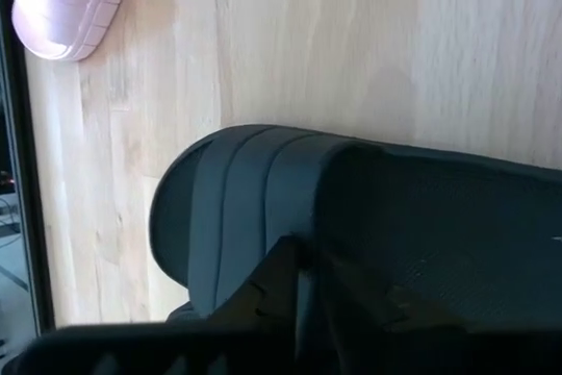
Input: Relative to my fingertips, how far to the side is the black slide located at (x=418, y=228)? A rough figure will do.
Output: Right 5 cm.
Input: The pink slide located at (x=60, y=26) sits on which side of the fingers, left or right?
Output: Left.
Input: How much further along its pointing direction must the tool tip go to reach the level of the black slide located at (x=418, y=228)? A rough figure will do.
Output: 4 cm.
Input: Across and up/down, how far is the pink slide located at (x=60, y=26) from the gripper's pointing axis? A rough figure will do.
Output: Left 19 cm, up 9 cm.
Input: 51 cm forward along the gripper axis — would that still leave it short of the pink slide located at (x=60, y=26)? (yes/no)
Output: No.
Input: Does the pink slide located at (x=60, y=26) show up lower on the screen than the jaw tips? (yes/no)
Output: No.
